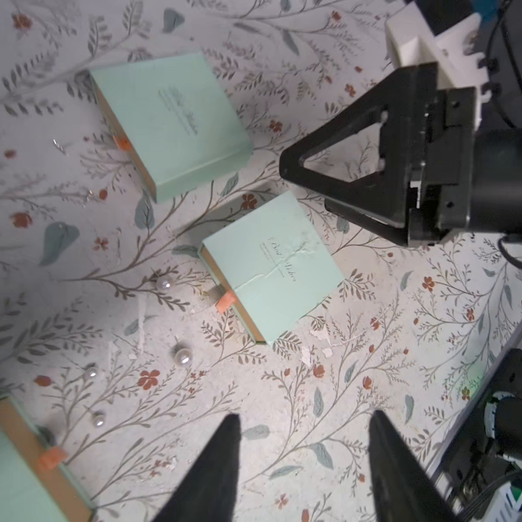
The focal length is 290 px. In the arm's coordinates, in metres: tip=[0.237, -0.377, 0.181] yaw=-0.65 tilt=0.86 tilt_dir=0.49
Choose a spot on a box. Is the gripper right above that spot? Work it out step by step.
Box: at (266, 258)
Going straight down, the gripper lands at: (214, 383)
Offset right in the image ≈ 0.027 m
Offset up in the image ≈ 0.091 m
Image right, in the arm's axes = (cos(yaw), sin(yaw)) = (cos(-0.65), sin(-0.65)) = (0.796, -0.605)
Image up, in the arm's axes = (-sin(yaw), cos(yaw)) = (0.605, 0.796)
Move = offset right · image right + offset up · image up = 0.027 · (0.796, -0.605) + 0.091 · (0.605, 0.796) = (0.077, 0.056) m
New position = tip + move = (0.237, -0.377) + (0.077, 0.056) = (0.314, -0.321) m
Distance to move = √(0.077² + 0.056²) = 0.095 m
Lined up (within 0.02 m)? 0.095 ≥ 0.02, so no
